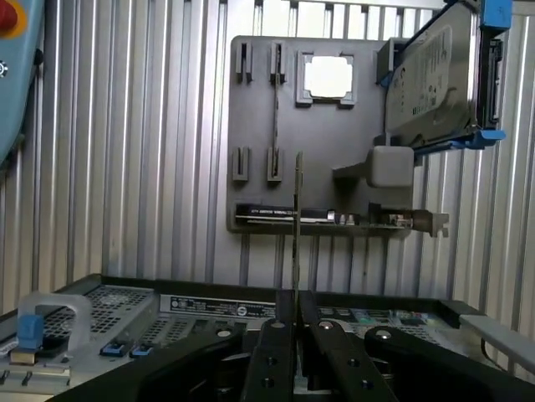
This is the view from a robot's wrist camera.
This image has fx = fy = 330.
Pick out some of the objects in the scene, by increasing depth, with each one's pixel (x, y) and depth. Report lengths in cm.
silver hard drive: [432, 91]; 26.1 cm
gray plastic tray: [329, 136]; 36.0 cm

